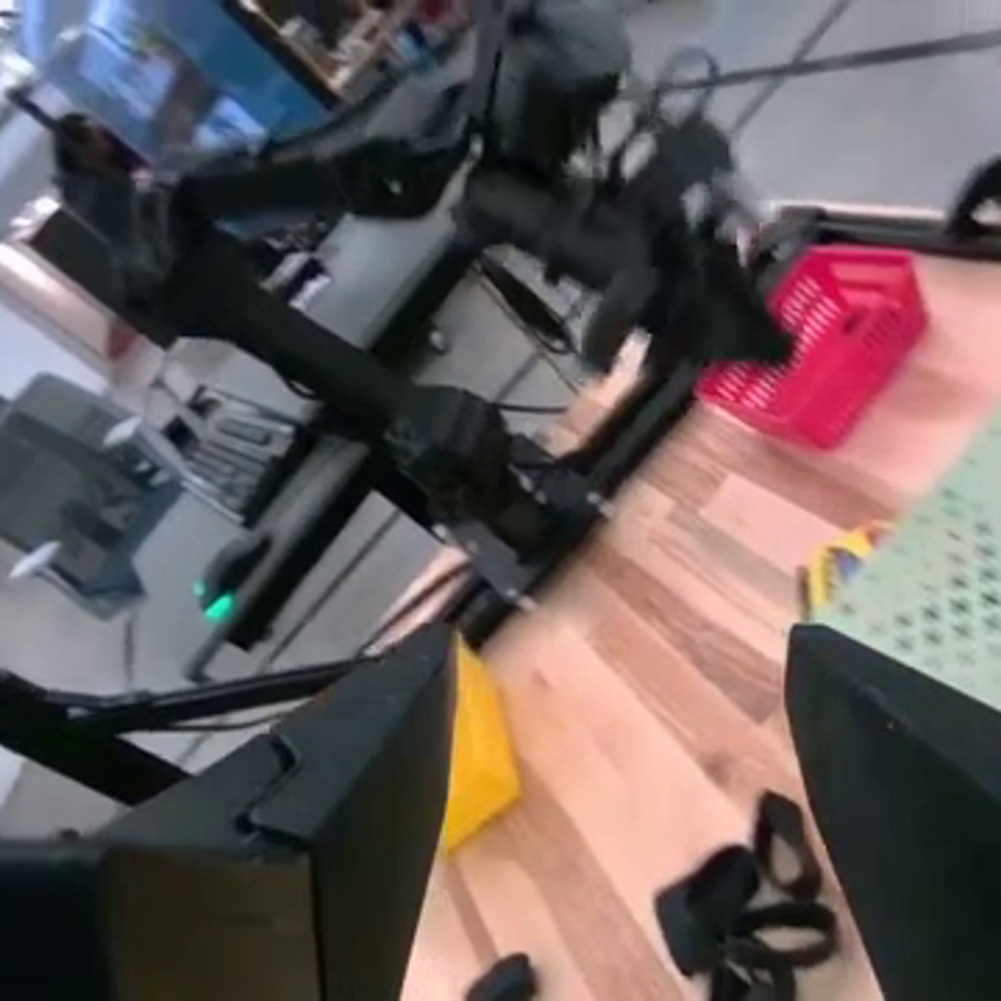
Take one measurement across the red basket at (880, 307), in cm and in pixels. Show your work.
Real size ≈ 16.1 cm
Edges: (757, 428), (899, 253)
Apparent size = √((899 - 757)² + (428 - 253)²) = 225 px
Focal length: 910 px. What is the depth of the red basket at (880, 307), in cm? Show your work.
Distance from the camera = focal length · real size / apparent size = 910 · 16.1 / 225 = 65.1 cm
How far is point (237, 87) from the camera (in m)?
1.027
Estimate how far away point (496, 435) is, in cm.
75.8
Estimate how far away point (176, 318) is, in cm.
64.9
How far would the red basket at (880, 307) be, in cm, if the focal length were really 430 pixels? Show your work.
Distance from the camera = focal length · real size / apparent size = 430 · 16.1 / 225 = 30.8 cm
